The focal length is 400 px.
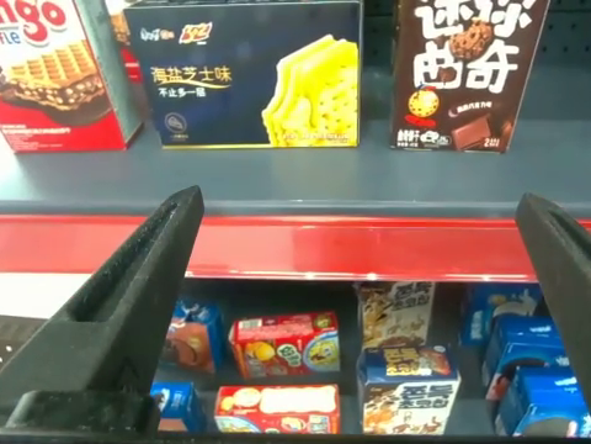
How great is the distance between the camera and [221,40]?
286 millimetres

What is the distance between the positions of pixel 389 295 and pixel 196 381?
1.088 feet

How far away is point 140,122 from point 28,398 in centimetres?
34.9

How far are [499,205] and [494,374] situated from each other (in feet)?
1.309

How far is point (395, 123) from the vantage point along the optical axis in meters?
0.306

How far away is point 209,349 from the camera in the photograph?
62.9 cm

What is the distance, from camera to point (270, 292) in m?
0.682

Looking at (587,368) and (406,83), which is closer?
(587,368)

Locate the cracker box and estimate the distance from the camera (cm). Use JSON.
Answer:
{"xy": [256, 74], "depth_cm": 29.8}

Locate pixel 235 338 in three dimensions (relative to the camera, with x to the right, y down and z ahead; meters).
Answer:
(-0.087, 0.172, 0.604)

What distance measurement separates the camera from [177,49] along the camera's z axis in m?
0.294

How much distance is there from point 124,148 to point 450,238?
0.272m

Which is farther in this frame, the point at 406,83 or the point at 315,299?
the point at 315,299

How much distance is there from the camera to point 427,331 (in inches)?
26.21

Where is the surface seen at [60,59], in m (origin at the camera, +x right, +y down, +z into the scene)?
(-0.170, -0.118, 0.309)

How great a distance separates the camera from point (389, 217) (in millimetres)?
256

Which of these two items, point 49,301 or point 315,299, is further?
point 315,299

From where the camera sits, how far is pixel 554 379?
0.452 meters
